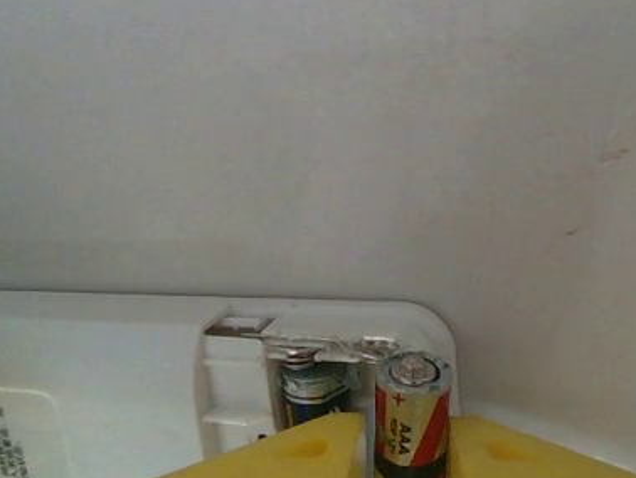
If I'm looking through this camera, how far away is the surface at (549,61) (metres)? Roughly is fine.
Close to 0.08 m.
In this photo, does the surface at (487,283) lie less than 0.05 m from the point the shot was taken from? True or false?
False
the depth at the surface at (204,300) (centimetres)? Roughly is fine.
11 cm, roughly.
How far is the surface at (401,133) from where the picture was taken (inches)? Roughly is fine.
Roughly 4 in from the viewpoint.
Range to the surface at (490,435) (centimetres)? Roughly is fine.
8 cm.
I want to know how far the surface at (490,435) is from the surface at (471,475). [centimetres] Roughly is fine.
About 1 cm.
